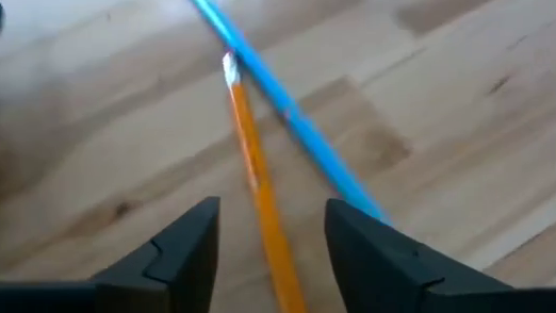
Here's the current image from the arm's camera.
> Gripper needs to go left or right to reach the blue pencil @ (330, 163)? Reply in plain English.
The blue pencil @ (330, 163) lies to the gripper's right.
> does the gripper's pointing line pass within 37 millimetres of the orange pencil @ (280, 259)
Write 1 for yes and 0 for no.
1
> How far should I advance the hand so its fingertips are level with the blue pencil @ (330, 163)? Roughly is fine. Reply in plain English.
Looking down the gripper's axis, the fingertips are behind the blue pencil @ (330, 163) by 0.02 metres.
